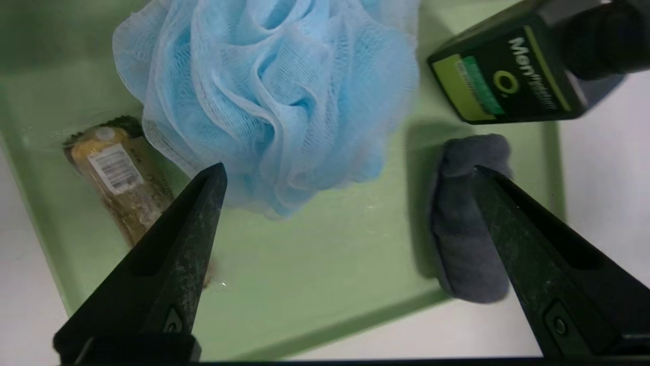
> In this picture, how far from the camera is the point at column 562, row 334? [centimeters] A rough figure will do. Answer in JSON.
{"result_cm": 7}
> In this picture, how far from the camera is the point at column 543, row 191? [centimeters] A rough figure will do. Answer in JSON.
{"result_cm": 29}
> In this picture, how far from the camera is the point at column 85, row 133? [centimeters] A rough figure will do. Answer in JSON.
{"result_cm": 18}
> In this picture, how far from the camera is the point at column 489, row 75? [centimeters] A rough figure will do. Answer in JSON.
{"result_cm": 20}
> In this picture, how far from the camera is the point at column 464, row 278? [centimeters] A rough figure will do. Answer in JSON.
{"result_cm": 23}
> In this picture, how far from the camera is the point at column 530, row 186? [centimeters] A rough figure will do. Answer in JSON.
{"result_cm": 28}
